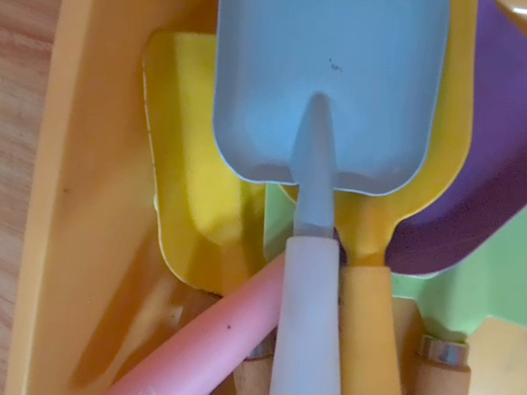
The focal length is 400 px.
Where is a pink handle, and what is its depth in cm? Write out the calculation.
Position in the image: (179, 373)
Opposite edges: (164, 342), (209, 392)
Span in the image = √((209 - 164)² + (392 - 342)²) = 67 px
Physical span ≈ 2.2 cm
Distance = focal length × physical span / span in the image = 400 × 2.2 / 67 = 13.1 cm
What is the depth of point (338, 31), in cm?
12.2
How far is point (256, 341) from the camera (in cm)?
14.0
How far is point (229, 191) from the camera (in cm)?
14.7
